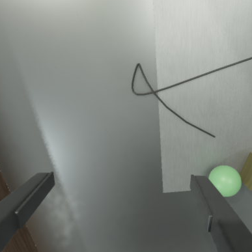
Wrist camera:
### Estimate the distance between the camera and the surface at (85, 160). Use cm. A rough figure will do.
Its depth is about 40 cm.

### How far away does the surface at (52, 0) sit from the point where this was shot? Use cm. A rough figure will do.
The camera is 32 cm from the surface at (52, 0).

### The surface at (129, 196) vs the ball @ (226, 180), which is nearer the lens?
Looks like the ball @ (226, 180).

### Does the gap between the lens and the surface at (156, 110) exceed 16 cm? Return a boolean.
True

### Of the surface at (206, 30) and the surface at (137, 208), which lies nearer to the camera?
The surface at (206, 30) is closer to the camera.

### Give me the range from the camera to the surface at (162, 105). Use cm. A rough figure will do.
About 36 cm.

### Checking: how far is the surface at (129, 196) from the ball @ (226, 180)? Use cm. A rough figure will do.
roughly 19 cm

